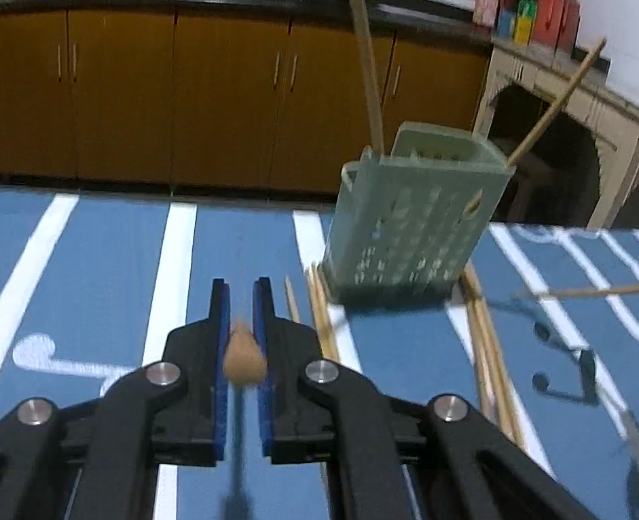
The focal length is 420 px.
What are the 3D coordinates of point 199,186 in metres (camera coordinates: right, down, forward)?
(-0.461, -0.279, 1.539)

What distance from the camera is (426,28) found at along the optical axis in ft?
4.244

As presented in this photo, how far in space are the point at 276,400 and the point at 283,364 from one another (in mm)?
10

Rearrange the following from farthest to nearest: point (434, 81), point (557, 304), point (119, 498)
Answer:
point (434, 81), point (557, 304), point (119, 498)

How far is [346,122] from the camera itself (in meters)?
1.476

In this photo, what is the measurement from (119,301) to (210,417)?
277mm

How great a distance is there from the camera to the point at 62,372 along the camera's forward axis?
0.243 metres

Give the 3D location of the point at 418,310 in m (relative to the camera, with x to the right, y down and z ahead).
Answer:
(0.092, 0.048, 0.378)

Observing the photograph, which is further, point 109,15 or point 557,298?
point 109,15

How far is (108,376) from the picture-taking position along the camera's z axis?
253 mm

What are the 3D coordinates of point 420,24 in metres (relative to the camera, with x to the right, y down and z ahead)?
(0.401, -0.824, 1.315)

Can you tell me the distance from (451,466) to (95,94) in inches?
59.52

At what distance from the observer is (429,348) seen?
1.126ft

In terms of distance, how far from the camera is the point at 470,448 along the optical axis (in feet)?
0.204

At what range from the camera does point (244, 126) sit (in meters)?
1.409

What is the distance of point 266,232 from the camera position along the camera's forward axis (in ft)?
1.376

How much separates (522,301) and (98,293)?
16.31 inches

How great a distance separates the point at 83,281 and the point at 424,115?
1463 mm

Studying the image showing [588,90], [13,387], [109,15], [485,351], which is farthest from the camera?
[109,15]

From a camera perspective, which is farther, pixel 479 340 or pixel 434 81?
pixel 434 81

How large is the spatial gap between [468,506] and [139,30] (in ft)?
4.699

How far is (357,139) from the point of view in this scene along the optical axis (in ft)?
5.027
